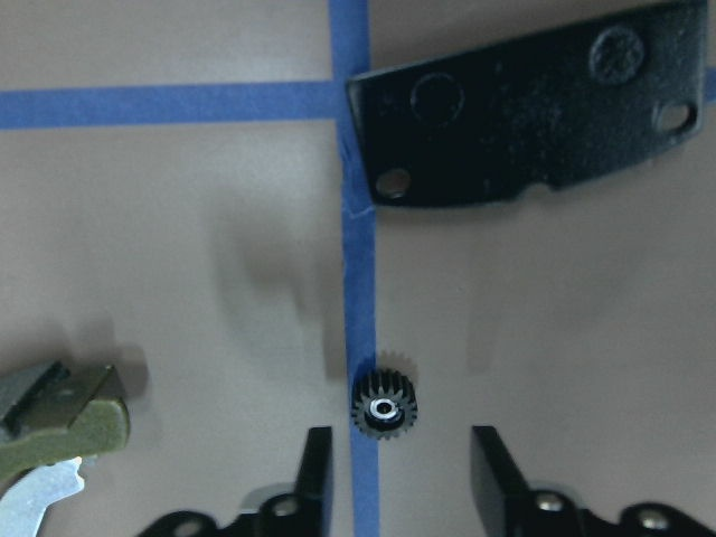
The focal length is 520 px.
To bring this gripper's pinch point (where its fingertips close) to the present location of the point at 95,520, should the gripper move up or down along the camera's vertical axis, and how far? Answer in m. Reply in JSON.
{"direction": "down", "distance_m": 0.038}

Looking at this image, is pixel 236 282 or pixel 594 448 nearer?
pixel 236 282

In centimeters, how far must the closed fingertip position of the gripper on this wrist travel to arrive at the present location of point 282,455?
4.9

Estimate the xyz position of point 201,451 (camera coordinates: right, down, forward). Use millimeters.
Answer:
(-57, 64, 185)

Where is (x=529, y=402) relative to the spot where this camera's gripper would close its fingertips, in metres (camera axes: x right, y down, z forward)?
(0.047, -0.011, 0.021)

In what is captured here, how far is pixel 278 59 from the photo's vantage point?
0.441ft

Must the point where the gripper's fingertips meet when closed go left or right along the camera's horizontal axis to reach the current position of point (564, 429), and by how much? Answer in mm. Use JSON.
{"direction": "right", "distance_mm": 61}

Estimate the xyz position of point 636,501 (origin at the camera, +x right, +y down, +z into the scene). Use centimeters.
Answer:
(10.8, 9.1, 20.3)

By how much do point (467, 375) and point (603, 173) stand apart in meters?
0.077

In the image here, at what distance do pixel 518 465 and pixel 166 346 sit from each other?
13.3 centimetres

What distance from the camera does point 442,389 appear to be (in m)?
0.178

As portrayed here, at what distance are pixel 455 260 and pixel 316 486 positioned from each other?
0.250 feet

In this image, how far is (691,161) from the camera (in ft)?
0.490

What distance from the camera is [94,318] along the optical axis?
16.2 cm

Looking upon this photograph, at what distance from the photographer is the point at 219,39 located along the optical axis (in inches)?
5.19

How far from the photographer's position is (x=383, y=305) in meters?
0.164

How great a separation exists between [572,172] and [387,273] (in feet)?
0.194

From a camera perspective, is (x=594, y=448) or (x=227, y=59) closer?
(x=227, y=59)

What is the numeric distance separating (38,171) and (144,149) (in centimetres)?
3.1

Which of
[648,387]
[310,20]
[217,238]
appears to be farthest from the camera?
[648,387]

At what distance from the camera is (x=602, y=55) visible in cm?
12.8

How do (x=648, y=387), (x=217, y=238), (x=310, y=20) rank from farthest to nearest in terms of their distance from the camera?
(x=648, y=387) → (x=217, y=238) → (x=310, y=20)

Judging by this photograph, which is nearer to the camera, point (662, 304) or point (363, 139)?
point (363, 139)

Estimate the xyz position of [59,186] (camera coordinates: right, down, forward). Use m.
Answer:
(-0.084, -0.024, 0.145)

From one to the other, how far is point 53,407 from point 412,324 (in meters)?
0.110

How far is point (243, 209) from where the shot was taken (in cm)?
15.0

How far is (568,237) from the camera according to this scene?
157mm
